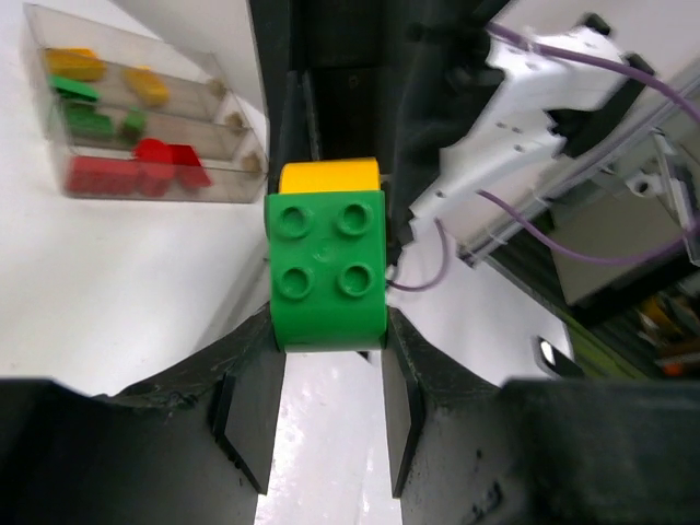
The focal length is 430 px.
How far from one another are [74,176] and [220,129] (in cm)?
22.8

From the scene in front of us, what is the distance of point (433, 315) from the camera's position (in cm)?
69.2

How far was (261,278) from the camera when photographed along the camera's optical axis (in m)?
0.533

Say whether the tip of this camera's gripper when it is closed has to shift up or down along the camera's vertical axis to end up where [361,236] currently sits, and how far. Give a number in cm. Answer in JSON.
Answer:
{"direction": "up", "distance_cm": 2.5}

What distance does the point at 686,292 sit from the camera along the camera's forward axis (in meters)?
3.887

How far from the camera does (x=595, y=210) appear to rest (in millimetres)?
3744

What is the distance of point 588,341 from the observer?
3334 mm

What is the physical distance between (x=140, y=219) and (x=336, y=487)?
34.6cm

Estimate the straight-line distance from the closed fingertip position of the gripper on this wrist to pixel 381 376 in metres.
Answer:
0.416

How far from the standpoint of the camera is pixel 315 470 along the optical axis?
1.363 feet

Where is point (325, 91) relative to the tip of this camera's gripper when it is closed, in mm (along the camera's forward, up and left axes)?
(44, 96, 5)

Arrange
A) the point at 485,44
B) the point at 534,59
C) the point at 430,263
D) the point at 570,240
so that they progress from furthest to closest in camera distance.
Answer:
the point at 570,240
the point at 430,263
the point at 534,59
the point at 485,44

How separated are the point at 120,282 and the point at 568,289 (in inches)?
149.45

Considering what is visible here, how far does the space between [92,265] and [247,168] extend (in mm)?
244

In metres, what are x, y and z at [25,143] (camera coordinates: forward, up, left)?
(0.433, 0.125, 0.331)

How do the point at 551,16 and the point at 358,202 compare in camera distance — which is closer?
the point at 358,202

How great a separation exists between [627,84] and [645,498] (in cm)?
49.2

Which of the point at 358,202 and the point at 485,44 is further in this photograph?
the point at 485,44

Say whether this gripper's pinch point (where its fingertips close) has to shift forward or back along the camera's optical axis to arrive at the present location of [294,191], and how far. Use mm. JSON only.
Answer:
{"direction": "back", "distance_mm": 20}

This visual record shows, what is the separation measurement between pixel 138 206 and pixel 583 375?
2.822ft

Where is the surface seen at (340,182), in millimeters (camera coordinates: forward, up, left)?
(133, 26, 3)

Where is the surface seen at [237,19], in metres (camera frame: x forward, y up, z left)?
(0.685, 0.398, 0.180)

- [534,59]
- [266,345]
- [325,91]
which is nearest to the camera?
[266,345]

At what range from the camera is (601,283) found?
3.331m

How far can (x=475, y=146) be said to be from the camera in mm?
476

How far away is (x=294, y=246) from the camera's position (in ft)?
0.400

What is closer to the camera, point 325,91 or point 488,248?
point 325,91
